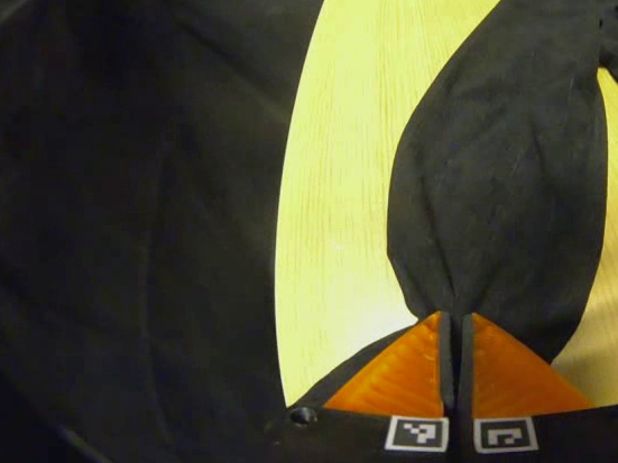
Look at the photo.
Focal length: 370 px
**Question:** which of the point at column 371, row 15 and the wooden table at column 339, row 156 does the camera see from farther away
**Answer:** The point at column 371, row 15.

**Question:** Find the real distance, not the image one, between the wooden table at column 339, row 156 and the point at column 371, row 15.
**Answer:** 18.6 cm.

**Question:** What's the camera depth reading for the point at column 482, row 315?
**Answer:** 14.2 cm.

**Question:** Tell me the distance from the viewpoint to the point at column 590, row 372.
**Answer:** 11.2 cm.

